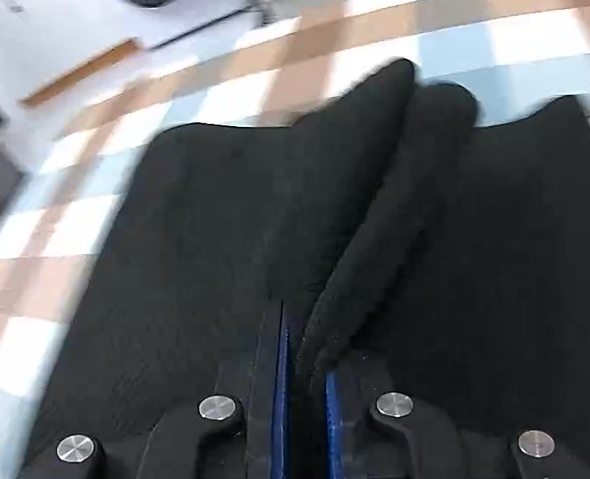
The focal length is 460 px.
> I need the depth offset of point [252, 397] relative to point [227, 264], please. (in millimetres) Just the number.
-142
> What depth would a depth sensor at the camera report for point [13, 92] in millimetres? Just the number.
2783
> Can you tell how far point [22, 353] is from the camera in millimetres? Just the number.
306
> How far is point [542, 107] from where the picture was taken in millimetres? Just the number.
202
